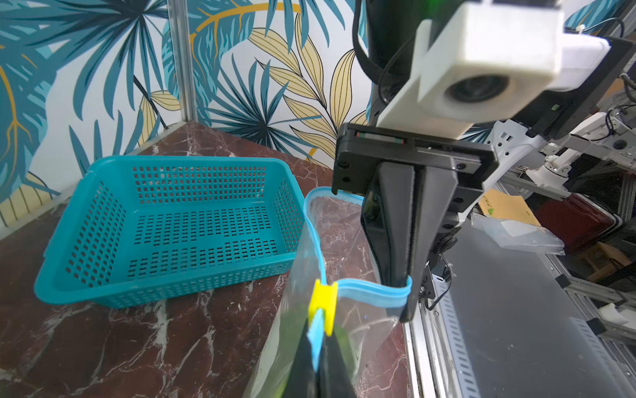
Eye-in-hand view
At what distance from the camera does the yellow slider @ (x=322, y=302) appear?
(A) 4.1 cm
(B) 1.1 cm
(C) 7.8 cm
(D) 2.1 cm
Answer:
C
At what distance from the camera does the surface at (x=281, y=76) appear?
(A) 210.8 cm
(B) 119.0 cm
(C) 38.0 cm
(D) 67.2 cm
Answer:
D
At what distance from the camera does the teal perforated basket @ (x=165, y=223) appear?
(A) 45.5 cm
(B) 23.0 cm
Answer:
A
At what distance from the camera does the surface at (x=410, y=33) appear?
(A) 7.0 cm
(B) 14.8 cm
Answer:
B
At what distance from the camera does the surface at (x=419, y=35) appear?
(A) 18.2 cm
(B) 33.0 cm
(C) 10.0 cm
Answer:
C
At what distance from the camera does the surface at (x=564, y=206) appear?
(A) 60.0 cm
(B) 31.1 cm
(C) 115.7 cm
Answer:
C
